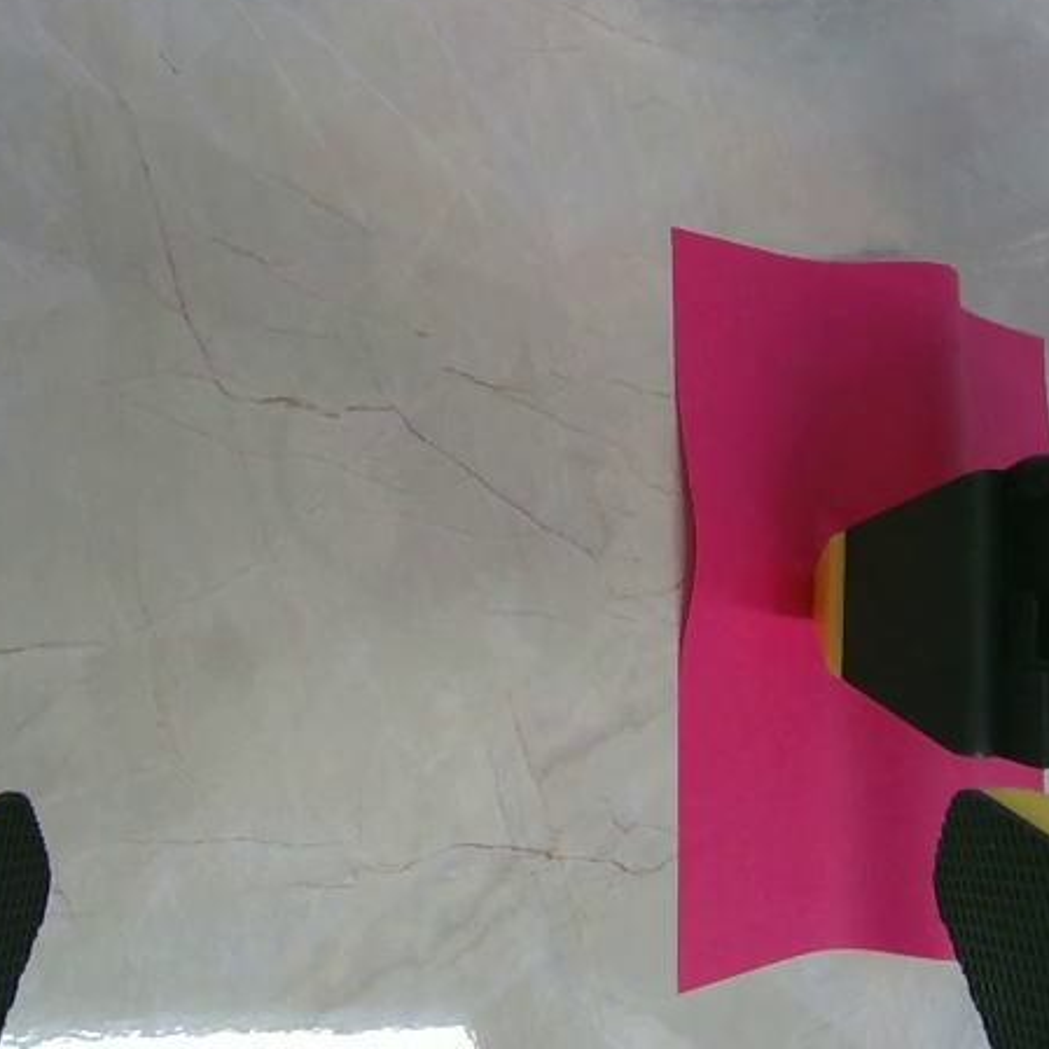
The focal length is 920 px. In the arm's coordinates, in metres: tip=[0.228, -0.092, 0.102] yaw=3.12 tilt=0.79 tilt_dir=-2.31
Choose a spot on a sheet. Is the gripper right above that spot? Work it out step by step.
Sheet: pixel (795, 816)
Where the gripper would land: (215, 732)
Offset right in the image: about 0.156 m
Offset up in the image: about -0.035 m
Image right, in the arm's axes = (cos(yaw), sin(yaw)) = (cos(3.12), sin(3.12)) = (-1.000, 0.022)
Image up, in the arm's axes = (-sin(yaw), cos(yaw)) = (-0.022, -1.000)
Move = offset right * image right + offset up * image up = 0.156 * (-1.000, 0.022) + (-0.035) * (-0.022, -1.000) = (-0.155, 0.038) m
New position = tip + move = (0.228, -0.092) + (-0.155, 0.038) = (0.073, -0.054) m
Distance to move = sqrt((-0.155)^2 + 0.038^2) = 0.160 m
Lined up (within 0.02 m)? 0.160 >= 0.02, so no
